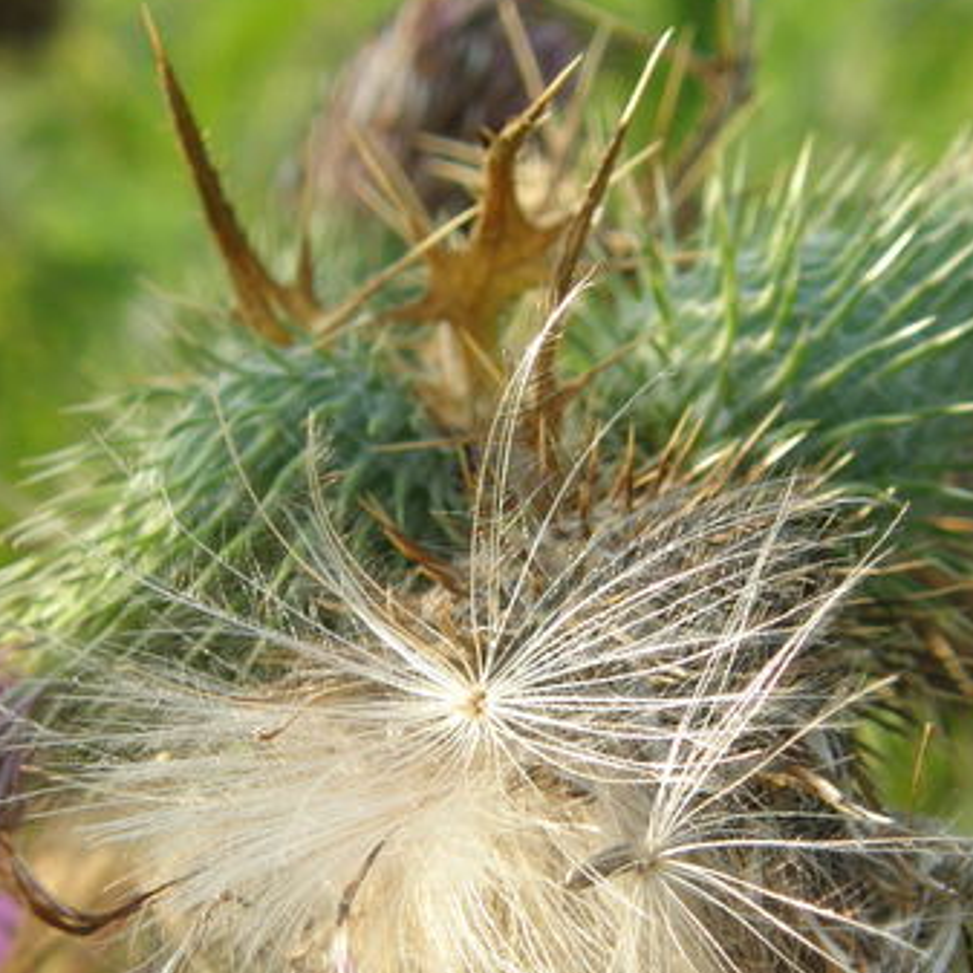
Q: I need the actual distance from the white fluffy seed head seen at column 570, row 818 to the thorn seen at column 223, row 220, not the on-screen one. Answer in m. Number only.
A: 0.038
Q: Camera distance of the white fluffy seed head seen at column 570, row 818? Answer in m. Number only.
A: 0.171
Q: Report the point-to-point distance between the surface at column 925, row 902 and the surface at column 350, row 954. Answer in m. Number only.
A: 0.030
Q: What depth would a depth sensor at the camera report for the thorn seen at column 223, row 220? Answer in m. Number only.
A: 0.178
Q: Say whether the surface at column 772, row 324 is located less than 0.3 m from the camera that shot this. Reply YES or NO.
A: YES
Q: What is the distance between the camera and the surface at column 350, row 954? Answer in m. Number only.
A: 0.170
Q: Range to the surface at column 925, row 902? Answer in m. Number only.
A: 0.166
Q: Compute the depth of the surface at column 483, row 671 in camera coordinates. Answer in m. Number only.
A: 0.174
